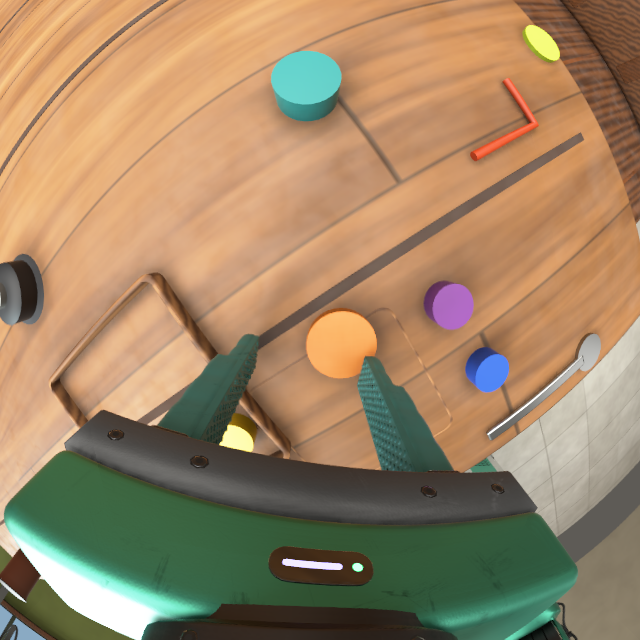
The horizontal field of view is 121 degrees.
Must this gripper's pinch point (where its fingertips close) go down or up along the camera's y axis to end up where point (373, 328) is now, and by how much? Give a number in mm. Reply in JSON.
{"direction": "up", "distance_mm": 23}

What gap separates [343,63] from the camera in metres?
0.166

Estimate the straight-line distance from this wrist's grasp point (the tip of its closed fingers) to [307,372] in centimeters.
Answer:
1.8

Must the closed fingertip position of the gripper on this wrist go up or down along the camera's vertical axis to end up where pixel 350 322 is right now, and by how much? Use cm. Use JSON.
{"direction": "up", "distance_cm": 2.7}

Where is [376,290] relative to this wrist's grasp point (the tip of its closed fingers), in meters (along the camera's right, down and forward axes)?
(0.046, -0.049, 0.002)

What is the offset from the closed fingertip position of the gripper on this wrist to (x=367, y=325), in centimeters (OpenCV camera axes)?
(3.9, -2.5, -0.5)

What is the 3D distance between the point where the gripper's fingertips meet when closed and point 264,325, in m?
0.041

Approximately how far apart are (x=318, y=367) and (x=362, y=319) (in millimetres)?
45

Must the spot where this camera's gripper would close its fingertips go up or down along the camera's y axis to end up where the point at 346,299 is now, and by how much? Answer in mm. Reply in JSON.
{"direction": "up", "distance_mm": 43}

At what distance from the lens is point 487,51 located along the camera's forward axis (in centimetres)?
15.9

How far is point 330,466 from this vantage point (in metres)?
0.073

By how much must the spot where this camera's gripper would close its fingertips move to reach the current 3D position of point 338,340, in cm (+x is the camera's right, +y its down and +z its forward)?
(2.0, -1.5, -0.3)

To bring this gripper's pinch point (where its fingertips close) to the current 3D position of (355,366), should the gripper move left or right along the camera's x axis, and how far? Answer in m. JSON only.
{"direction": "right", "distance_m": 0.032}

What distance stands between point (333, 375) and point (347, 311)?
46mm

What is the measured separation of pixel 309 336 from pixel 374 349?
0.149ft

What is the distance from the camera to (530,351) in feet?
0.729

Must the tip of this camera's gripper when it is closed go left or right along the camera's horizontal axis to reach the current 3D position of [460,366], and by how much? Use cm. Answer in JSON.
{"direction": "right", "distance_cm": 12.0}

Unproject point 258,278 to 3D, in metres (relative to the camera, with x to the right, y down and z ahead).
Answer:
(-0.042, -0.028, 0.204)

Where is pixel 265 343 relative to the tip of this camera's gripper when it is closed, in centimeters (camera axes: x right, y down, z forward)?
(-3.2, -1.2, 0.8)

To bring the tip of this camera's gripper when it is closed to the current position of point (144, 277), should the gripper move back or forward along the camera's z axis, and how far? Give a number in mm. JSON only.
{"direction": "back", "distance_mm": 19}
